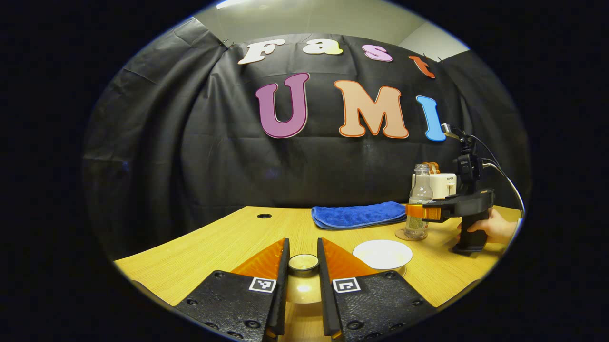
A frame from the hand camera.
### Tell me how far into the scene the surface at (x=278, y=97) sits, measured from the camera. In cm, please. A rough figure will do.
61cm.

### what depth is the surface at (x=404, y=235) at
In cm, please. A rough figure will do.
29cm.

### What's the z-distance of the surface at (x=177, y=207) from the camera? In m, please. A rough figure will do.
0.49m.

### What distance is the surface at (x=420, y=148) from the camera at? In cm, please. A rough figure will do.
54cm.

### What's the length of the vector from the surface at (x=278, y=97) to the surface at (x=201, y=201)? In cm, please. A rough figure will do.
65cm.

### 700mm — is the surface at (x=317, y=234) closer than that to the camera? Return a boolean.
True

